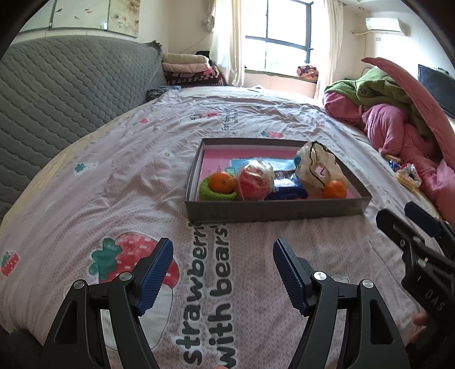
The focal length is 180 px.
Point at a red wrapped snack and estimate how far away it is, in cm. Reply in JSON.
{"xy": [254, 181], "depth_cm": 20.7}
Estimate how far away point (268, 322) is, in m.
0.131
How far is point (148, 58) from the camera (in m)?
1.072
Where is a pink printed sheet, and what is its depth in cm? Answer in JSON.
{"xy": [113, 184], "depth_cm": 28.6}
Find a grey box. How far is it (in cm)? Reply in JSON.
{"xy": [272, 211], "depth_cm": 22.4}
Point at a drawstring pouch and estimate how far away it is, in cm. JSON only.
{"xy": [315, 167], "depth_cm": 25.4}
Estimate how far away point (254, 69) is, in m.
2.357
